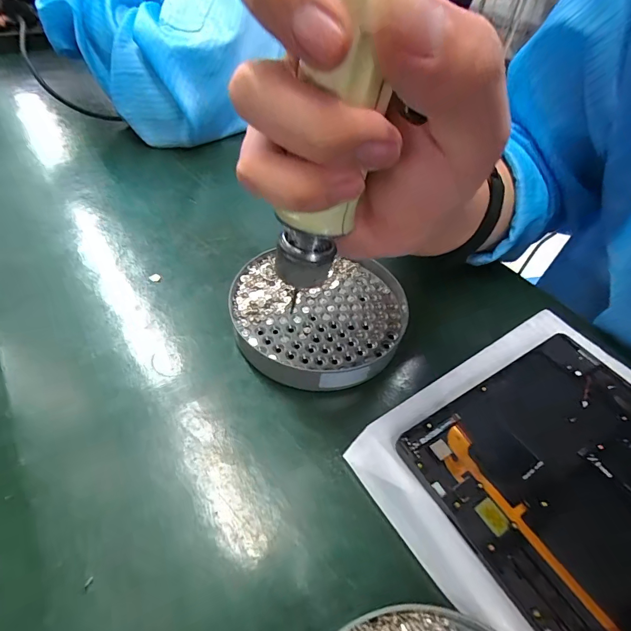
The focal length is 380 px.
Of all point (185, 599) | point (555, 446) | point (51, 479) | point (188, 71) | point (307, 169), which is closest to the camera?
point (307, 169)

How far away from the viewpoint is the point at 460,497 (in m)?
0.184

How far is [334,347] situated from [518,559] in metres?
0.135

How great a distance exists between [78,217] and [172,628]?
0.303 m

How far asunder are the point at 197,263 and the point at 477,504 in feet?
0.796

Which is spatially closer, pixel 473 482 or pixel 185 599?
pixel 185 599

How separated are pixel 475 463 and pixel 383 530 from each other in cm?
6.1

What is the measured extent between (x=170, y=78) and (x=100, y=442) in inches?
13.04

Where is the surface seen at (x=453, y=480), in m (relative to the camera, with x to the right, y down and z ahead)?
(0.069, 0.083, 0.188)

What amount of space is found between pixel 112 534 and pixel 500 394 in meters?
0.215

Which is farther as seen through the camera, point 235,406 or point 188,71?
point 188,71

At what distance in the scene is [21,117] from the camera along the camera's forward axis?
0.461 meters

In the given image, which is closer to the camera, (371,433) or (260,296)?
(371,433)

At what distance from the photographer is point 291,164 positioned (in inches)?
4.96

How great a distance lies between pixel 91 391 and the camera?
0.692 feet

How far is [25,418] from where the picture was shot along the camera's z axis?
196 millimetres

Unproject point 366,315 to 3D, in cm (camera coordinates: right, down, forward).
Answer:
(3.4, 0.0, 25.2)

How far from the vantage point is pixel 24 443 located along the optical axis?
0.617ft

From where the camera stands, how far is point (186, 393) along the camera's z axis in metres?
0.213

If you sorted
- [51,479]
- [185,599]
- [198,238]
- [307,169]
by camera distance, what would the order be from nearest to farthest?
[307,169] → [185,599] → [51,479] → [198,238]

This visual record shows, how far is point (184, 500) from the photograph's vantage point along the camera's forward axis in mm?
177

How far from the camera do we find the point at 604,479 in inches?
7.73

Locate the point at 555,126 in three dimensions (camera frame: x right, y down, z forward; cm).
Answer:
(16.2, -12.8, 25.4)
